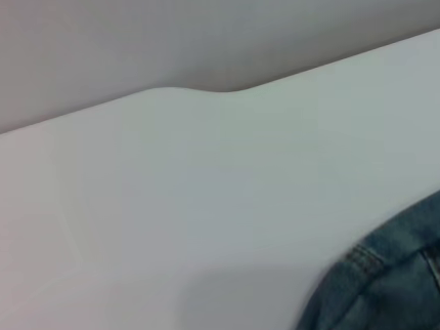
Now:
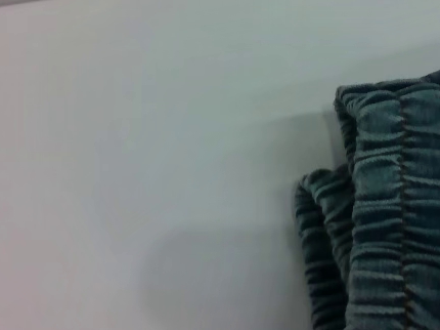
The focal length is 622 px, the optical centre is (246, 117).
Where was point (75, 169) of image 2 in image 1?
[62, 287]
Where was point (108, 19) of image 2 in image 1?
[81, 144]
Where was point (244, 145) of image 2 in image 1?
[205, 246]
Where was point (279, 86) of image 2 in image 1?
[232, 188]
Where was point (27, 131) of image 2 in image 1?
[18, 257]
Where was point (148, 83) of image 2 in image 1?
[119, 199]
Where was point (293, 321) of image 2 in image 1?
out of view
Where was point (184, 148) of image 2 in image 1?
[154, 255]
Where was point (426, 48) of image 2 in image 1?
[354, 138]
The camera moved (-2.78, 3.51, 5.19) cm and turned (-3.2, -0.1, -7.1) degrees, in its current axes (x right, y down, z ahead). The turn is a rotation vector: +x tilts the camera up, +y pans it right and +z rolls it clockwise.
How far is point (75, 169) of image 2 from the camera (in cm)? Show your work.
Match in image 1: (62, 287)
Lens distortion: small
Without the rotation = (62, 287) rotated by (3.2, 0.1, 7.1) degrees = (48, 227)
Shift in y = 227 − 169 = 58 px
Pixels from centre = 227 − 117 = 110 px
Depth = (focal length × move down − pixels from centre × move ahead) ÷ shift = (622 × 3.51 − 110 × 5.19) ÷ 58 = (2183.22 − 570.9) ÷ 58 = 1612.32 ÷ 58 = 27.8 cm
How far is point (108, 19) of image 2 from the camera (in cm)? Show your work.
Match in image 1: (81, 144)
Lens distortion: small
Without the rotation = (81, 144) rotated by (3.2, 0.1, 7.1) degrees = (82, 89)
Shift in y = 89 − 19 = 70 px
Pixels from centre = 89 − 117 = -28 px
Depth = (focal length × move down − pixels from centre × move ahead) ÷ shift = (622 × 3.51 − (-28) × 5.19) ÷ 70 = (2183.22 − (-145.32)) ÷ 70 = 2328.54 ÷ 70 = 33.3 cm
